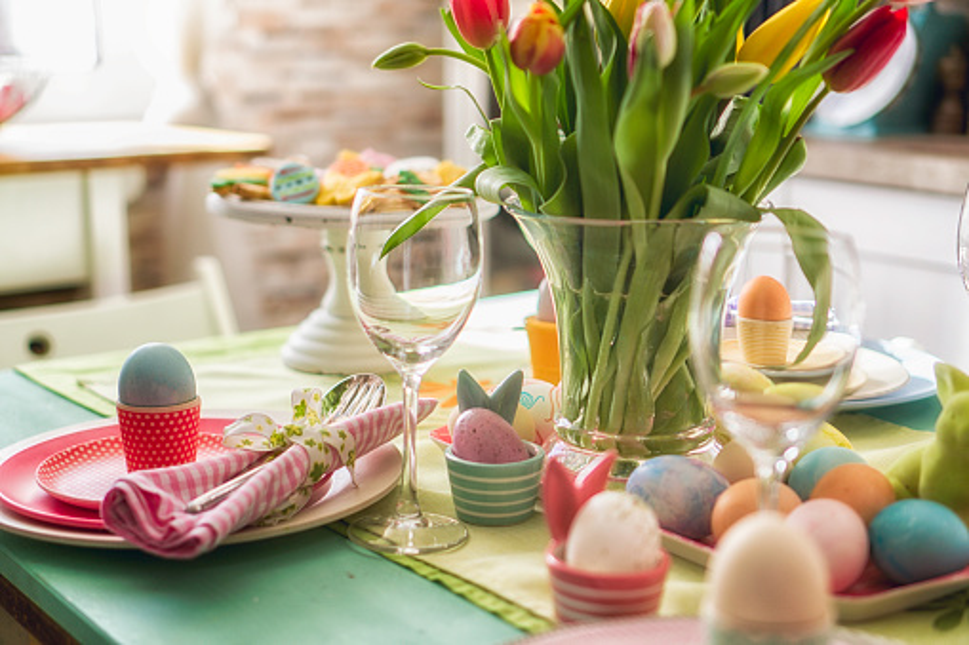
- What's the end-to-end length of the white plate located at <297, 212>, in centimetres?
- Around 23.0 cm long.
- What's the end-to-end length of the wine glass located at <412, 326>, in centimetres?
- Around 21.3 cm long.
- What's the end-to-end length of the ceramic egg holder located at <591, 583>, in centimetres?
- Around 8.5 cm long.
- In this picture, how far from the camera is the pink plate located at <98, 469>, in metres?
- It's about 1.154 m away.
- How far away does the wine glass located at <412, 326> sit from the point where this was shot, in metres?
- Depth: 1.055 m.
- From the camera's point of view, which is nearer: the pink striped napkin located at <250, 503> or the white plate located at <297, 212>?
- The nearer one is the pink striped napkin.
